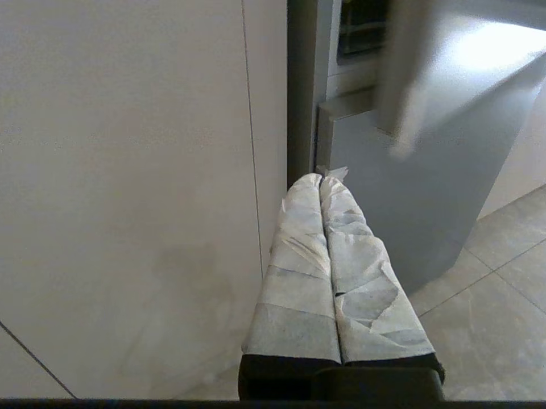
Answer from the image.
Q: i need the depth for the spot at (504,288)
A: Approximately 120.9 cm
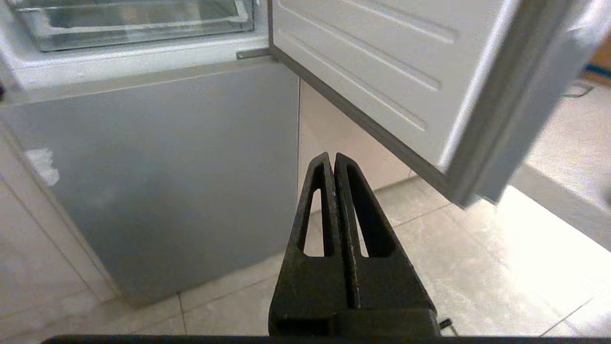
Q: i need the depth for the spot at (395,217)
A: Approximately 142.6 cm
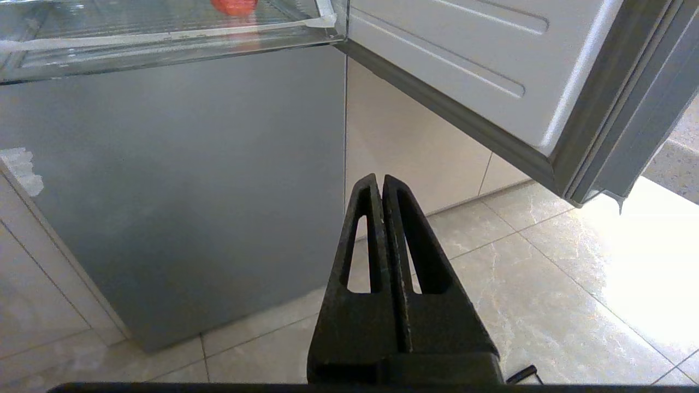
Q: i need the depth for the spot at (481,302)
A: Approximately 115.5 cm
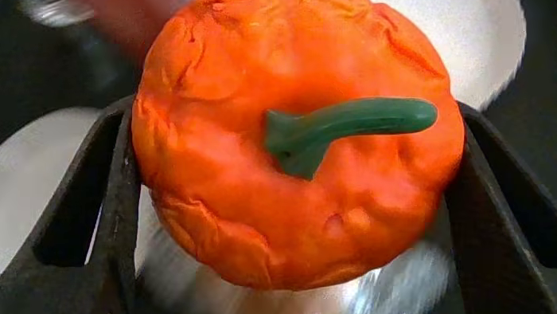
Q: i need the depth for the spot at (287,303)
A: Approximately 17.0 cm
